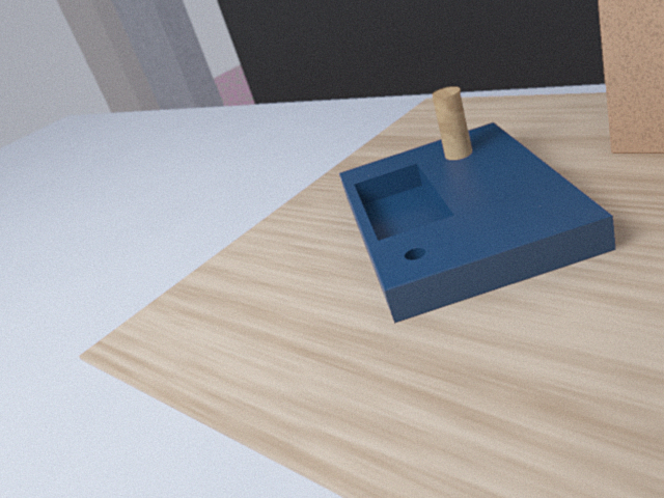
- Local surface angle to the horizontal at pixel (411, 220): 0 deg
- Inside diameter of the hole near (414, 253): 0.9 cm
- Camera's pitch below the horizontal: 28 deg
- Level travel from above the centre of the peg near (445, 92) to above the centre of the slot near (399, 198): 5.0 cm
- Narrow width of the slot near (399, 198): 3.6 cm
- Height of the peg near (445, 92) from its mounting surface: 3.4 cm
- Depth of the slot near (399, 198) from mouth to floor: 1.4 cm
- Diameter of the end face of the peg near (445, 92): 1.4 cm
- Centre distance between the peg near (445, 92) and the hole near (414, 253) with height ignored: 9.6 cm
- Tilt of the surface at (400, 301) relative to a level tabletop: 90 deg
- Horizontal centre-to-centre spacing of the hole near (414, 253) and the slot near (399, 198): 5.6 cm
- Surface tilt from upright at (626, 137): 0 deg
